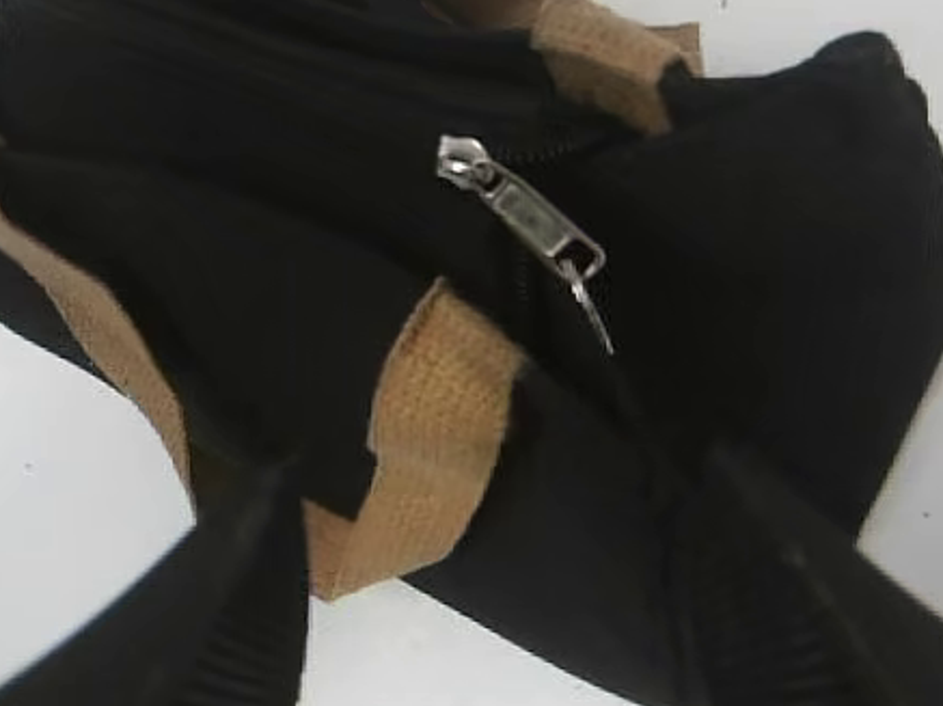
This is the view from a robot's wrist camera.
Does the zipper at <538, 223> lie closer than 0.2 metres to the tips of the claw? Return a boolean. True
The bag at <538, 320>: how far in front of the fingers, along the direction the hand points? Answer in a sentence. In the pointing direction, the distance still to close between the jaws and the bag at <538, 320> is 79 millimetres.
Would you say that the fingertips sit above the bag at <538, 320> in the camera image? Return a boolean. False.
